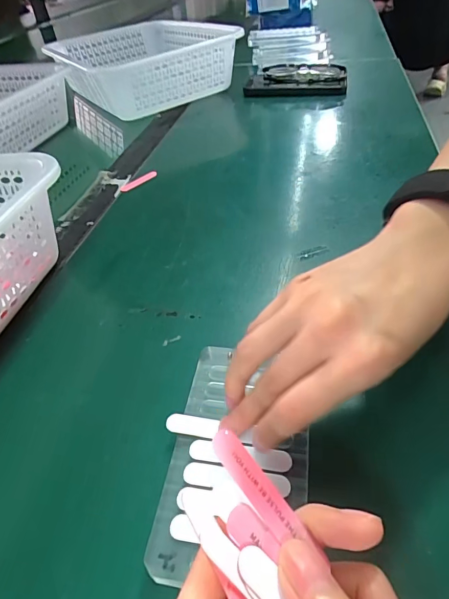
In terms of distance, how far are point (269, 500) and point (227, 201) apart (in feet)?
1.087

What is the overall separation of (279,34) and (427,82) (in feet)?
6.049

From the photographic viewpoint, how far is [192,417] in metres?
0.210

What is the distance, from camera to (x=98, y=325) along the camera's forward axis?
28.4 centimetres

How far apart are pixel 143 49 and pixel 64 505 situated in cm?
94.8

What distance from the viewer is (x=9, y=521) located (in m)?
0.192

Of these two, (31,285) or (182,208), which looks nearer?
(31,285)

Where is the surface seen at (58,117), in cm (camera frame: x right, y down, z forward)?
(-26.9, -29.5, 62.0)

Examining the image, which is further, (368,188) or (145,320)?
(368,188)

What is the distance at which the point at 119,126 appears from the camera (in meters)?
0.650

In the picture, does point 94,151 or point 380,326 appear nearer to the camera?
point 380,326

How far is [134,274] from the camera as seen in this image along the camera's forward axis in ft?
1.079

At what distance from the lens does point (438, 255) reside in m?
0.178

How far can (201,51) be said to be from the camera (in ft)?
1.891

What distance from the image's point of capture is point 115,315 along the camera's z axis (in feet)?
0.953

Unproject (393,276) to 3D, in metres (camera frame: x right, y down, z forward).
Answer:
(0.074, -0.010, 0.167)

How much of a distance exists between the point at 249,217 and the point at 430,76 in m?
2.285

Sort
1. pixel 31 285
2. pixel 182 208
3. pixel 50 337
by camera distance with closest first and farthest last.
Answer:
pixel 50 337, pixel 31 285, pixel 182 208

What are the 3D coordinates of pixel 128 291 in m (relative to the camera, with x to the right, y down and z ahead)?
(-0.078, -0.006, 0.311)

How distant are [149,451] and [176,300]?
0.392ft

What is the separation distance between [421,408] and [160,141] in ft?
1.589

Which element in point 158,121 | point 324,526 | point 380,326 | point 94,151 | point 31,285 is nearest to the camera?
point 324,526

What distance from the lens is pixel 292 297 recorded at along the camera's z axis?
179mm
